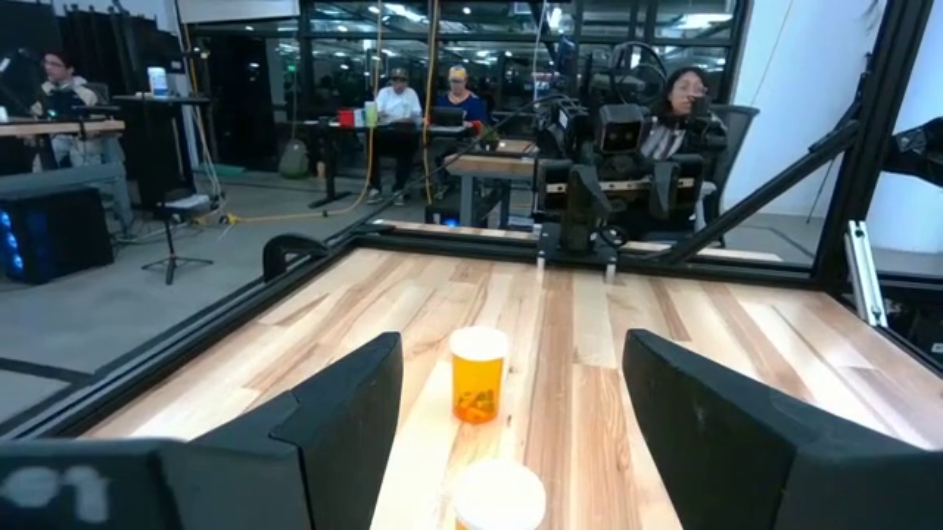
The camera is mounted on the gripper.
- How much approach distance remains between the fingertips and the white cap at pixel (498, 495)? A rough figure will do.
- Approximately 8 centimetres
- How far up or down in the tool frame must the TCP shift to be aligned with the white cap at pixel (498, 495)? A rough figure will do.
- Down: 13 centimetres
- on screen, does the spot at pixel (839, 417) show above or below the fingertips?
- Below
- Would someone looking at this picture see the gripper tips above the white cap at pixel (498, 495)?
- Yes
